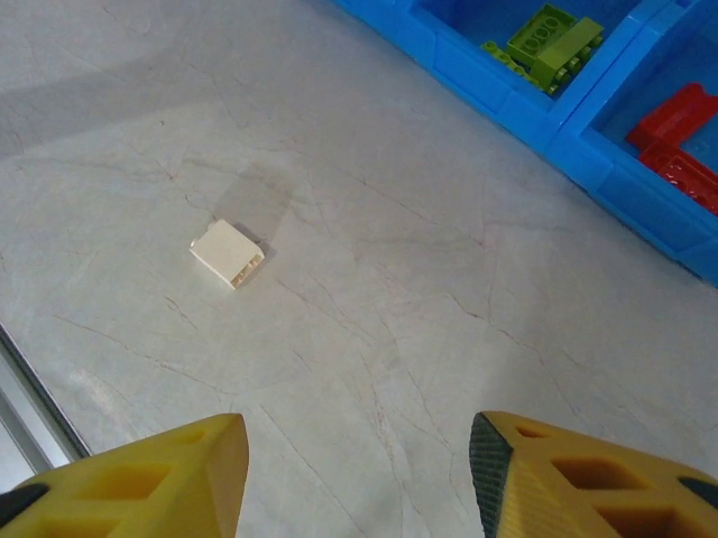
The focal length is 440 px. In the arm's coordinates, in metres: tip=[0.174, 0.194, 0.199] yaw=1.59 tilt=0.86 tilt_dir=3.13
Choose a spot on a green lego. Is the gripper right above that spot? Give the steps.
Green lego: pixel (552, 21)
Spot straight below the gripper: (348, 450)
Error right in the picture ≈ 0.174 m
Error up in the picture ≈ 0.338 m
Picture right, in the arm's axes = (cos(yaw), sin(yaw)) = (cos(1.59), sin(1.59)) = (-0.019, 1.000)
Picture up, in the arm's axes = (-sin(yaw), cos(yaw)) = (-1.000, -0.019)
Move = error right * picture right + error up * picture up = 0.174 * (-0.019, 1.000) + 0.338 * (-1.000, -0.019) = (-0.341, 0.168) m
New position = tip + move = (0.174, 0.194) + (-0.341, 0.168) = (-0.167, 0.362) m
Length of the move = sqrt((-0.341)^2 + 0.168^2) = 0.380 m
Lined up (within 0.02 m)? 0.380 >= 0.02, so no
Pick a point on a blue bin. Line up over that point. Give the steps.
Blue bin: pixel (597, 142)
Spot straight below the gripper: (348, 450)
Error right in the picture ≈ 0.156 m
Error up in the picture ≈ 0.179 m
Picture right, in the arm's axes = (cos(yaw), sin(yaw)) = (cos(1.59), sin(1.59)) = (-0.019, 1.000)
Picture up, in the arm's axes = (-sin(yaw), cos(yaw)) = (-1.000, -0.019)
Move = error right * picture right + error up * picture up = 0.156 * (-0.019, 1.000) + 0.179 * (-1.000, -0.019) = (-0.182, 0.153) m
New position = tip + move = (0.174, 0.194) + (-0.182, 0.153) = (-0.008, 0.347) m
Length of the move = sqrt((-0.182)^2 + 0.153^2) = 0.238 m
Lined up before moving (within 0.02 m)? 0.238 >= 0.02, so no
